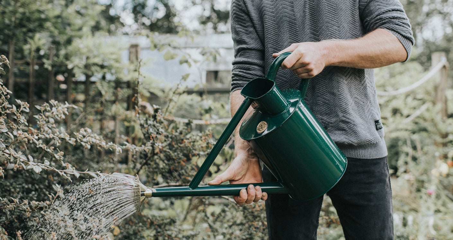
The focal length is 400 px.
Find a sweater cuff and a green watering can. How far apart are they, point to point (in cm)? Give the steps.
Sweater cuff: pixel (404, 42), depth: about 103.7 cm
Green watering can: pixel (274, 144), depth: about 95.7 cm
Difference across the image: about 43.4 cm
Depth difference = 103.7 - 95.7 = 8.0 cm
Straight-line distance = sqrt(difference across the image^2 + depth difference^2) = sqrt(43.4^2 + 8.0^2) = 44.1 cm
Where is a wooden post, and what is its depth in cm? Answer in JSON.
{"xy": [134, 92], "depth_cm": 261.3}
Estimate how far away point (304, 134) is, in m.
0.964
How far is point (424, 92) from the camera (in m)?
3.828
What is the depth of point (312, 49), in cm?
96.9
